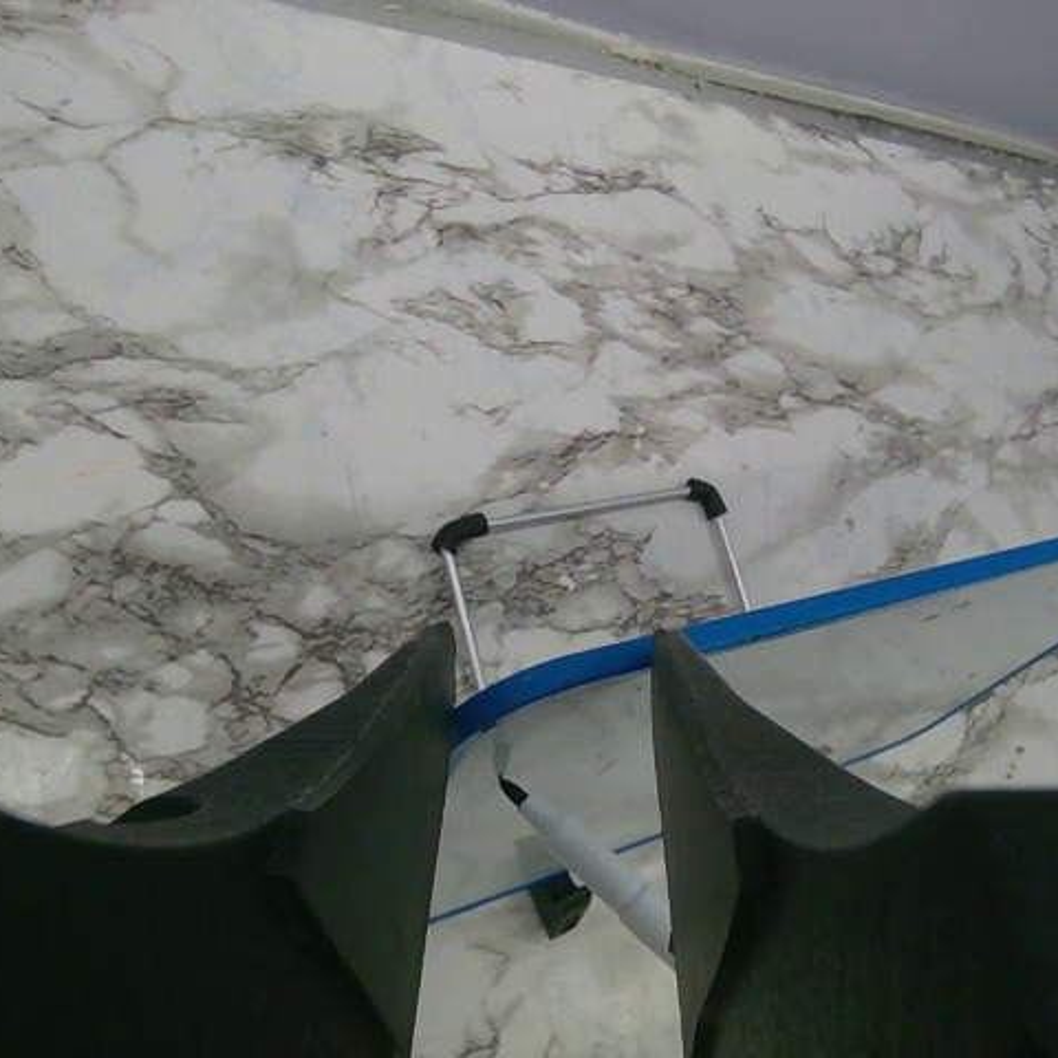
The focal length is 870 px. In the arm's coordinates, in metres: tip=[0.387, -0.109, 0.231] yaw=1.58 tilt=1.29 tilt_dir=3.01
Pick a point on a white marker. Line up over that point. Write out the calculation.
White marker: at (552, 825)
Going straight down, the gripper lands at: (548, 651)
Gap right in the picture ≈ 0.017 m
Gap up in the picture ≈ -0.027 m
Picture right, in the arm's axes = (cos(yaw), sin(yaw)) = (cos(1.58), sin(1.58)) = (-0.009, 1.000)
Picture up, in the arm's axes = (-sin(yaw), cos(yaw)) = (-1.000, -0.009)
Move = gap right × picture right + gap up × picture up = 0.017 × (-0.009, 1.000) + (-0.027) × (-1.000, -0.009) = (0.027, 0.017) m
Goal = tip + move = (0.387, -0.109) + (0.027, 0.017) = (0.414, -0.092) m
Length of the move = √(0.027² + 0.017²) = 0.032 m
Lined up before the move (within 0.02 m)? 0.032 ≥ 0.02, so no
